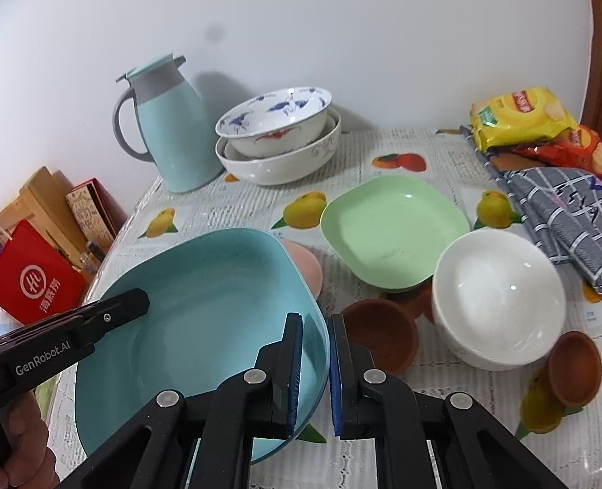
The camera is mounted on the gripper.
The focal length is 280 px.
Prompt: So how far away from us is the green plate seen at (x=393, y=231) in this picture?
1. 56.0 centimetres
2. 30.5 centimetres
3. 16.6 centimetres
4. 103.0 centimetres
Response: 2

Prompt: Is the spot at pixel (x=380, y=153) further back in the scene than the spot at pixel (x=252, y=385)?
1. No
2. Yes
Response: 2

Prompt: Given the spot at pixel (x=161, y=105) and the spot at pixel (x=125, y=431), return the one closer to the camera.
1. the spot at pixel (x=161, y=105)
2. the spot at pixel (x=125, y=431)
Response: 2

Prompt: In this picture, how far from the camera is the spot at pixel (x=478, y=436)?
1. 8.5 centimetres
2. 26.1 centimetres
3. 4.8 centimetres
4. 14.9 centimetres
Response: 3

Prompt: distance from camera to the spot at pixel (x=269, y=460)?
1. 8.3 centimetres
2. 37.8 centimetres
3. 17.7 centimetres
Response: 3

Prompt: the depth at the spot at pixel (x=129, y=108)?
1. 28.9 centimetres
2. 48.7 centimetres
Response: 2

